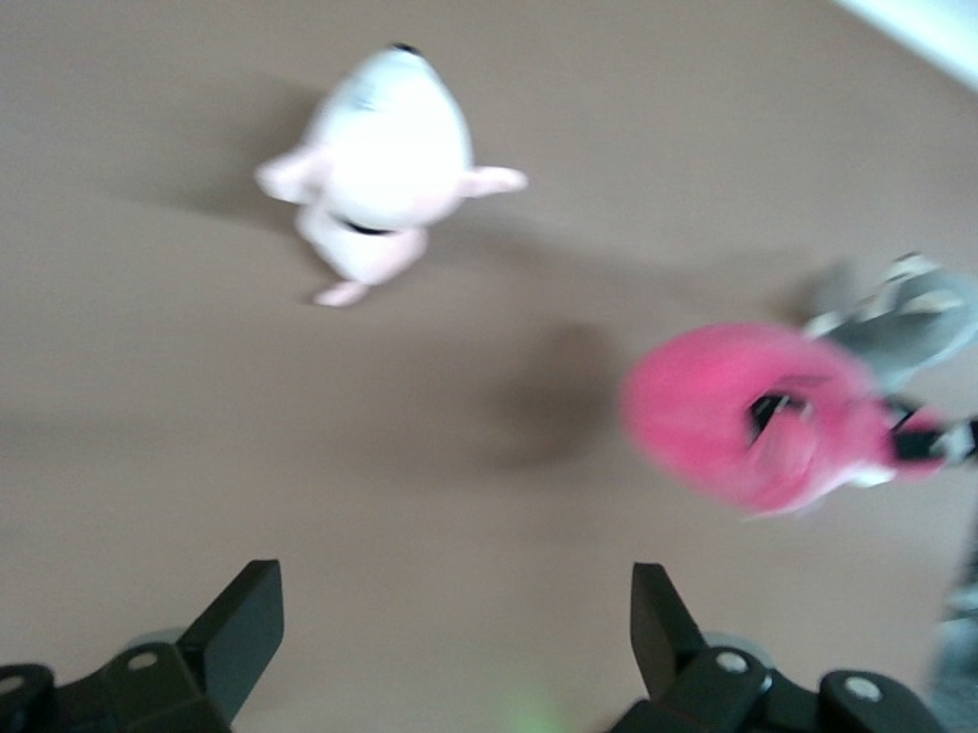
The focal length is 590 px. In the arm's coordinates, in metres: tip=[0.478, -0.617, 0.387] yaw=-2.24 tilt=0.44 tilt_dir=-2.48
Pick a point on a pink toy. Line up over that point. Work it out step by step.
Pink toy: at (744, 397)
Where the gripper would land: (292, 372)
Error right in the image ~ 0.269 m
Error up in the image ~ -0.005 m
Image right, in the arm's axes = (cos(yaw), sin(yaw)) = (cos(-2.24), sin(-2.24)) = (-0.620, -0.784)
Image up, in the arm's axes = (-sin(yaw), cos(yaw)) = (0.784, -0.620)
Move = error right * image right + error up * image up = 0.269 * (-0.620, -0.784) + (-0.005) * (0.784, -0.620) = (-0.171, -0.208) m
Target = tip + move = (0.478, -0.617) + (-0.171, -0.208) = (0.307, -0.825) m
Length of the move = sqrt((-0.171)**2 + (-0.208)**2) = 0.269 m
Lined up already (within 0.02 m)? 0.269 >= 0.02, so no
